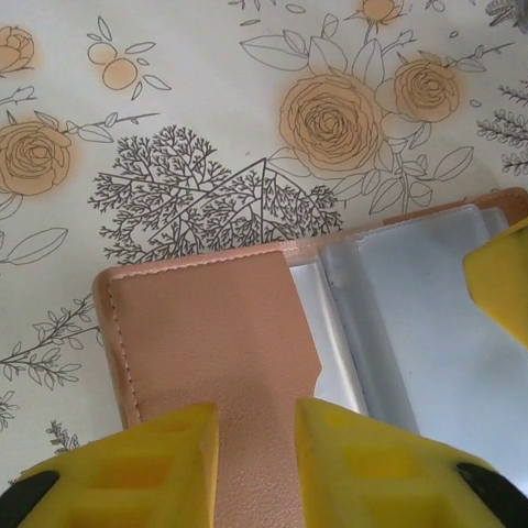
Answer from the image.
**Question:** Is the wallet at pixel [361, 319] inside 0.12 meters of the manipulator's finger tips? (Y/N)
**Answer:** Y

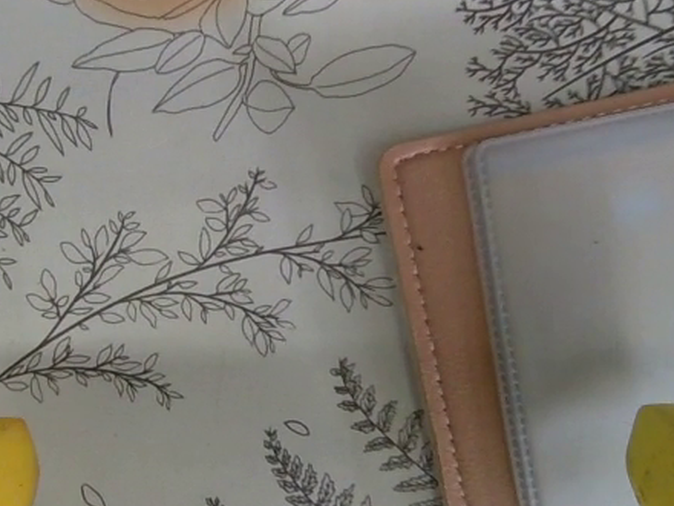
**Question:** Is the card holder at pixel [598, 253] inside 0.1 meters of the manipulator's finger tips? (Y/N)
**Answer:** Y

